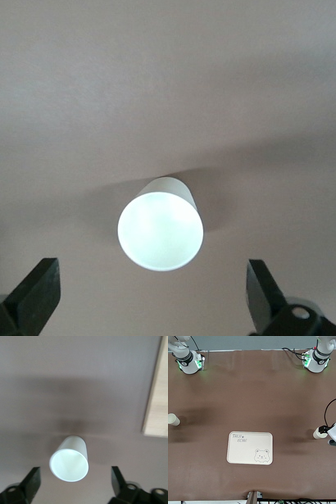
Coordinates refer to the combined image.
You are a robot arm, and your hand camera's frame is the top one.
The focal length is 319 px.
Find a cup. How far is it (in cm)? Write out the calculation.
Pixel: (161, 231)
Opposite edges: (134, 199), (193, 257)
Apparent size = sqrt((193 - 134)^2 + (257 - 199)^2) = 83 px
Physical size: about 7.6 cm
Depth = focal length * physical size / apparent size = 319 * 7.6 / 83 = 29.2 cm
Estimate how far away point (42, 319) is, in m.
0.13
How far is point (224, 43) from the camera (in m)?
0.32
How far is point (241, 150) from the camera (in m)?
0.35
